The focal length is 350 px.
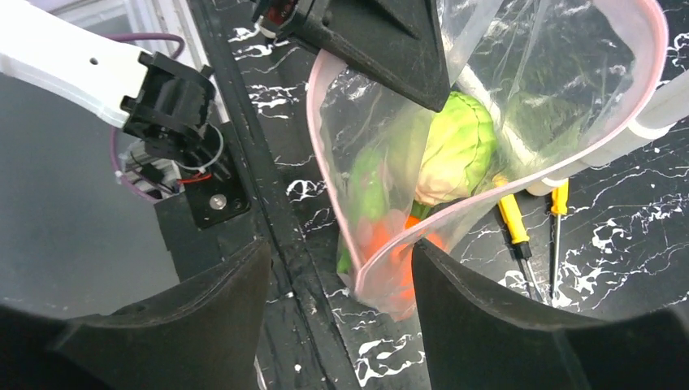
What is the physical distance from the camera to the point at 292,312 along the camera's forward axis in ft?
1.301

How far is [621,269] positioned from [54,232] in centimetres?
67.7

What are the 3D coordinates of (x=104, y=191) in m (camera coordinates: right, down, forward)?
(-0.306, -0.009, 0.444)

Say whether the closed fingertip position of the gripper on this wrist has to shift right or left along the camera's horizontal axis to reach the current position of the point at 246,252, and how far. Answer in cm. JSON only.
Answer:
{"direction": "left", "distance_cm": 3.3}

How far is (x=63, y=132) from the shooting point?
1.545ft

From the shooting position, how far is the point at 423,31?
15.0cm

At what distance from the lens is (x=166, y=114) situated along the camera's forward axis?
319mm

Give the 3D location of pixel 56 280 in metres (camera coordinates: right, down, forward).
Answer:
(-0.343, 0.098, 0.414)

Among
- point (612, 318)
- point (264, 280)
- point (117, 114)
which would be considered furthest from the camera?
point (612, 318)

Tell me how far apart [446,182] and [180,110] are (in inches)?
9.75

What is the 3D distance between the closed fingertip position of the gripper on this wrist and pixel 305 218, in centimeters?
28.0

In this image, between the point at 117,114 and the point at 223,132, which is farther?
the point at 223,132

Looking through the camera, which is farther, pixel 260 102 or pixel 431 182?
pixel 260 102

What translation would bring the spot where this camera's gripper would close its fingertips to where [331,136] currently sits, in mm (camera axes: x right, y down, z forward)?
(-5, -48, 17)

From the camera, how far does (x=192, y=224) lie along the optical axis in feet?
1.397

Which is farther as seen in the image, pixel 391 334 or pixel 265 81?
pixel 265 81

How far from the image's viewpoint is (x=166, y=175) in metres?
0.448

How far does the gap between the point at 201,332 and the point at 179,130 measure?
293 mm

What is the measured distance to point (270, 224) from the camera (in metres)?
0.428

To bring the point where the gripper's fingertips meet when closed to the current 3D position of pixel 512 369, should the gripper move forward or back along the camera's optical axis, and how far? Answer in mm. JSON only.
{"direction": "back", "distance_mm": 89}

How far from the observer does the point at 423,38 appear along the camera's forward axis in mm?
151

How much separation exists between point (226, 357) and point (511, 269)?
14.95 inches

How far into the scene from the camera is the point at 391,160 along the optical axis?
0.640 ft

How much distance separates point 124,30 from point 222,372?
23.36 inches

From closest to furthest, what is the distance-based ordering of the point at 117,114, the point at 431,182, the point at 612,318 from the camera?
the point at 431,182 → the point at 117,114 → the point at 612,318

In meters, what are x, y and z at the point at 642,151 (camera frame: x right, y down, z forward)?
(0.370, -0.059, 0.433)

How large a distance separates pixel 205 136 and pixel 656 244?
1.743 ft
